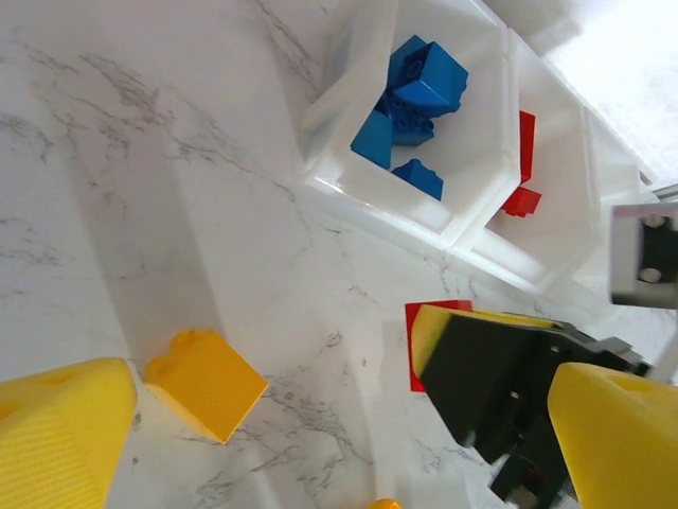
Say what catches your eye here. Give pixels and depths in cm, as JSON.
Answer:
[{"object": "yellow lego", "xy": [206, 382], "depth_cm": 17.6}]

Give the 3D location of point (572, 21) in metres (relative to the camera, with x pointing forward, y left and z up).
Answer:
(0.506, -0.290, 0.284)

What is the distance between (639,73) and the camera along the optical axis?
1.829 feet

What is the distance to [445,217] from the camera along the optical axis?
0.282m

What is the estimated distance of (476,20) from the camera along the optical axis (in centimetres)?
31.3

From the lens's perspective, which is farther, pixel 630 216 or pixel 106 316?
pixel 106 316

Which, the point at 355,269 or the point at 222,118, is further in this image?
the point at 355,269

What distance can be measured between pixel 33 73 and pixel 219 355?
157mm

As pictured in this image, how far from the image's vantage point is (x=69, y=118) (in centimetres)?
19.6

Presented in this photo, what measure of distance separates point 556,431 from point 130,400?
3.88 inches

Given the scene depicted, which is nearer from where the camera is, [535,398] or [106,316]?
[535,398]

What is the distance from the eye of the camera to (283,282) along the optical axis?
9.63 inches

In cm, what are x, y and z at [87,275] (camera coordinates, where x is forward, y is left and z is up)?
(18.6, 11.3, -1.0)

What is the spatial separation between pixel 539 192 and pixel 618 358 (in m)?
0.254

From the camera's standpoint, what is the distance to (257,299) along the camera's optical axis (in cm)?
23.3

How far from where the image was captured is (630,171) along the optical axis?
43.5 centimetres

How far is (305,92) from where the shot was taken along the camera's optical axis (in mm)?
288

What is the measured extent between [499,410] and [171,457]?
148 mm
